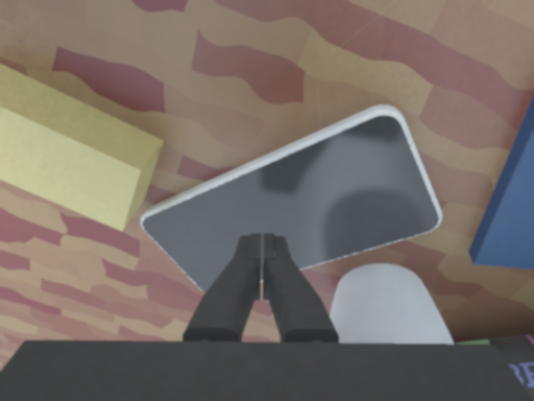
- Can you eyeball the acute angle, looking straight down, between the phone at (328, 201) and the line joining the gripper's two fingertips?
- Around 32°
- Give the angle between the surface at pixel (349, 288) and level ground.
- Around 79°
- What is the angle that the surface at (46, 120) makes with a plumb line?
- Around 1°
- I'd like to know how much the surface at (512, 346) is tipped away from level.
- Around 61°
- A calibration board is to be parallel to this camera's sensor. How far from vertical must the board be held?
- Around 52°
